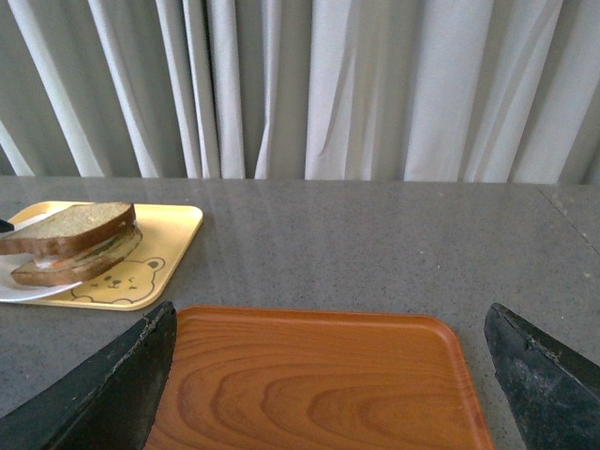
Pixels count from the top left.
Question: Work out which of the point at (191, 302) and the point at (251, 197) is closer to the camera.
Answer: point at (191, 302)

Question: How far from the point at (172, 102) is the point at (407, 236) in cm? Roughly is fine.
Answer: 46

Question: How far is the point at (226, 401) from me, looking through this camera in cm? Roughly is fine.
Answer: 33

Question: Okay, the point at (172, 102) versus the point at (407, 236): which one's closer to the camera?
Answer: point at (407, 236)

